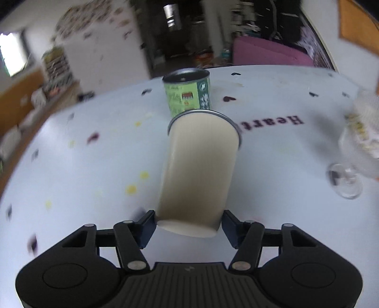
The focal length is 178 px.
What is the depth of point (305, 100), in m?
0.292
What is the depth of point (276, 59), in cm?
65.5
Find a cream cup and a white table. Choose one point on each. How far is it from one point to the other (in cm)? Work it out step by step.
Cream cup: pixel (199, 170), depth: about 12.8 cm
White table: pixel (71, 166), depth: about 25.8 cm
Offset in the image plane: about 21.2 cm
Depth offset = 25.8 - 12.8 = 13.0 cm
Straight-line distance = sqrt(offset in the image plane^2 + depth offset^2) = sqrt(21.2^2 + 13.0^2) = 24.9 cm
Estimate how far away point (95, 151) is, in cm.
27.1
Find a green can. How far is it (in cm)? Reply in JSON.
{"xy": [187, 92], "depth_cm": 21.6}
